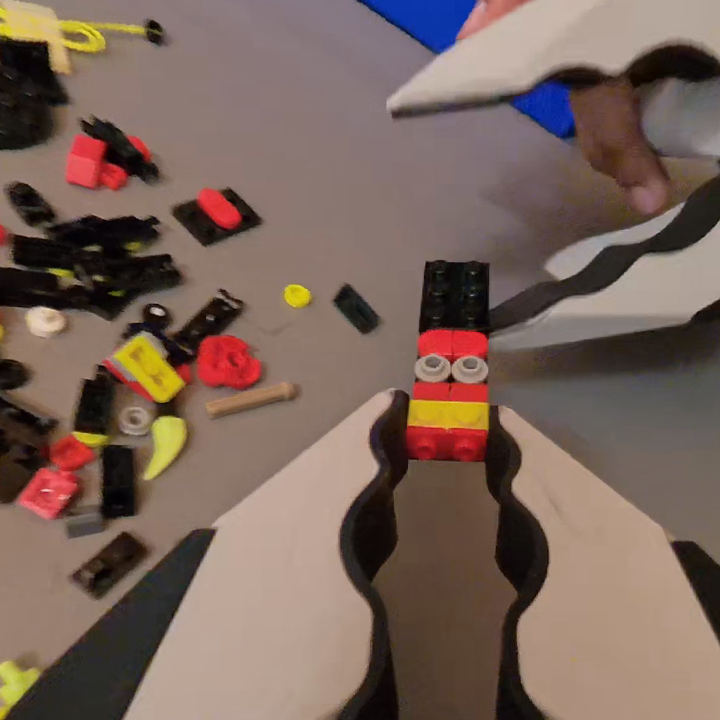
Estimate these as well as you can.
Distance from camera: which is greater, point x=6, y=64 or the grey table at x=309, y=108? The grey table at x=309, y=108
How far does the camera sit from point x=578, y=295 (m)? Approximately 0.164 m
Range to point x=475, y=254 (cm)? Approximately 27.9 cm
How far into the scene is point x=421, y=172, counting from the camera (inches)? Approximately 11.8 in
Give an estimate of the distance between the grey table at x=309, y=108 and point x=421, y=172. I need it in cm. Approximately 5.1 cm
